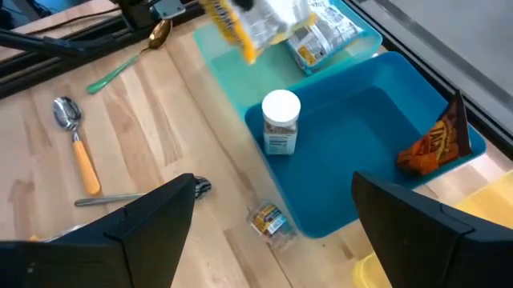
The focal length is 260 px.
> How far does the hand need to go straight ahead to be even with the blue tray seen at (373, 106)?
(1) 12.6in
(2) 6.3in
(1) 12.6in
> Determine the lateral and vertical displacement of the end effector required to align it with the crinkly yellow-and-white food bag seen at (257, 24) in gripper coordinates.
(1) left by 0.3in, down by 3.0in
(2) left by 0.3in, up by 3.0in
(2) left by 0.3in, up by 3.0in
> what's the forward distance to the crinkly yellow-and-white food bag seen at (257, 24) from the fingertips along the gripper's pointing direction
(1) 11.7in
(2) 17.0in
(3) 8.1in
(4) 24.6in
(3) 8.1in
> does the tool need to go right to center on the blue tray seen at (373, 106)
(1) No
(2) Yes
(2) Yes
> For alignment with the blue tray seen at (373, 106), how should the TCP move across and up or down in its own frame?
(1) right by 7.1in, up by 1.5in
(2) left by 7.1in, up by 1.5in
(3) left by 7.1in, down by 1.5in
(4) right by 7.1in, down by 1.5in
(4) right by 7.1in, down by 1.5in
